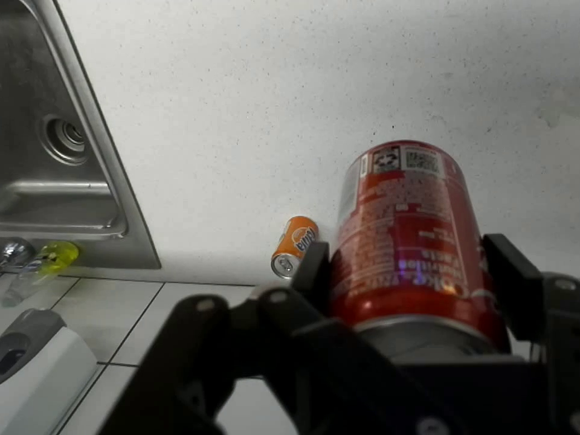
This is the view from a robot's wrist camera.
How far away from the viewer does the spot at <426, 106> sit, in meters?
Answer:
0.585 meters
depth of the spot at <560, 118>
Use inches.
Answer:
21.5 inches
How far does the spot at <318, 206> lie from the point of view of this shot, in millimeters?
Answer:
727 millimeters
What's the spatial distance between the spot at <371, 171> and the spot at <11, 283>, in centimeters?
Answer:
100.7 centimeters
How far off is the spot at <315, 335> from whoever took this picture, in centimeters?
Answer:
9.8 centimeters
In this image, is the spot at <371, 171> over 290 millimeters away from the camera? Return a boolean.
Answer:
False
